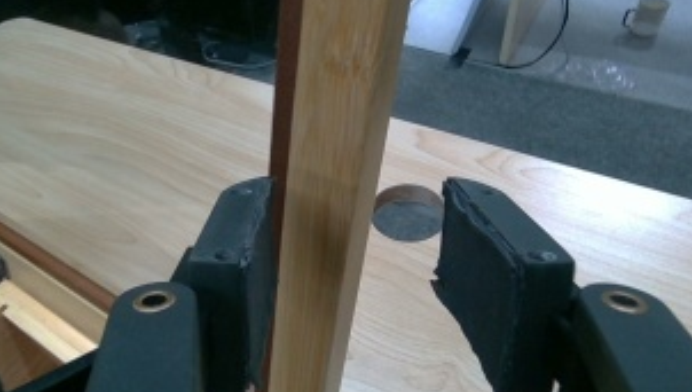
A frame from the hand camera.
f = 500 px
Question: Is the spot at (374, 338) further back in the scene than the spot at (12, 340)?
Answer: Yes.

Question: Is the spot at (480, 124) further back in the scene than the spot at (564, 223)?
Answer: Yes.

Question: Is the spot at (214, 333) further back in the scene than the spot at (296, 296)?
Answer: No.

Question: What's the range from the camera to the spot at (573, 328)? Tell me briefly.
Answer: The range from the camera to the spot at (573, 328) is 71 mm.

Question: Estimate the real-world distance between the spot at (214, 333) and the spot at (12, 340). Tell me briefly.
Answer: From the spot at (214, 333) to the spot at (12, 340) it is 196 mm.

